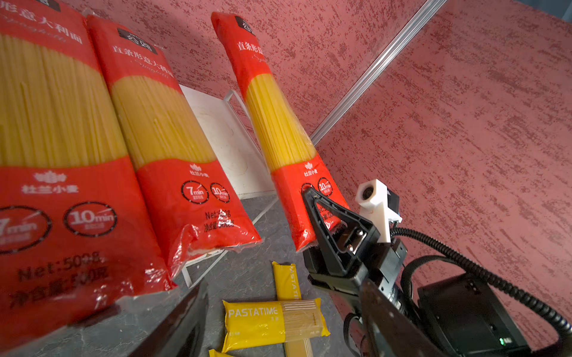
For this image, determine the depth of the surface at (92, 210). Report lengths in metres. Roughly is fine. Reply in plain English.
The camera sees the surface at (92, 210) at a depth of 0.11 metres.

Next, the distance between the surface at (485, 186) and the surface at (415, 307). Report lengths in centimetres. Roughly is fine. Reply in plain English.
In the real scene, the surface at (485, 186) and the surface at (415, 307) are separated by 55 centimetres, point to point.

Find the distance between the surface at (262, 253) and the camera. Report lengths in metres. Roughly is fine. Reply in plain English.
Seen from the camera, the surface at (262, 253) lies at a depth of 0.66 metres.

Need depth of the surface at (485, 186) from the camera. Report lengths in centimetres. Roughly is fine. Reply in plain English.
The camera sees the surface at (485, 186) at a depth of 55 centimetres.

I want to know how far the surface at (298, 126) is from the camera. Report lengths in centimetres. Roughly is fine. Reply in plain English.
The surface at (298, 126) has a depth from the camera of 23 centimetres.

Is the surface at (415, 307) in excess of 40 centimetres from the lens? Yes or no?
no

